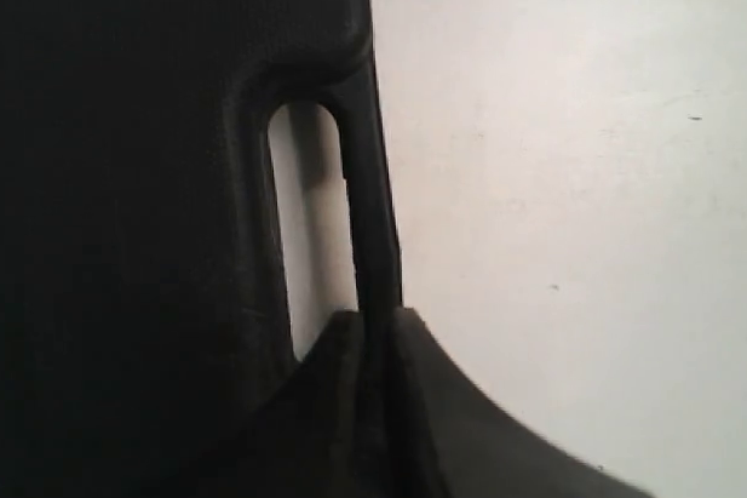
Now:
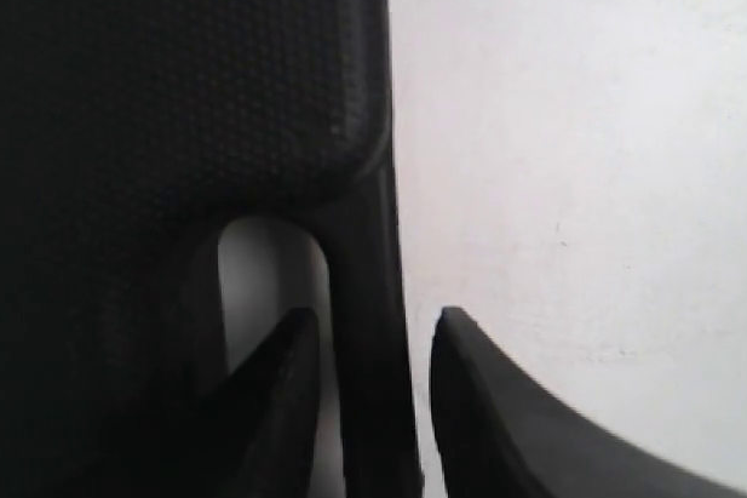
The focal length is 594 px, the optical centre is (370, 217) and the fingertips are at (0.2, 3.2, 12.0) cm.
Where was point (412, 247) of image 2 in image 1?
[389, 131]
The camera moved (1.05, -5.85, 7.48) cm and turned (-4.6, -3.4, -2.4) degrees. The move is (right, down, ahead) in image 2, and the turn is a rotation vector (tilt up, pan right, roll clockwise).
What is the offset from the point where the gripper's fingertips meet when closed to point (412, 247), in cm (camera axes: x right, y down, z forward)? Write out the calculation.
Match in image 1: (389, 131)
Lens distortion: small
Without the rotation = (389, 131) rotated by (4.6, 3.4, 2.4) degrees = (430, 83)
Shift in y = 83 - 247 = -164 px
Pixels from centre = 83 - 217 = -134 px
Depth = (focal length × move down - pixels from centre × move ahead) / shift = (594 × (-5.85) - (-134) × 7.48) / (-164) = (-3474.9 - (-1002.32)) / (-164) = -2472.58 / (-164) = 15.1 cm
Right of the camera = (x - centre x) × depth / focal length = (412 - 370) × 15.1 / 594 = 1.1 cm
Down from the camera = (y - centre y) × depth / focal length = (247 - 217) × 15.1 / 594 = 0.8 cm
From the fingertips = (right, down, depth) - fingertips = (1.1, 0.8, 15.1) - (0.2, 3.2, 12.0) = (0.9, -2.4, 3.1) cm
If I closed now, would that point be between the fingertips? no
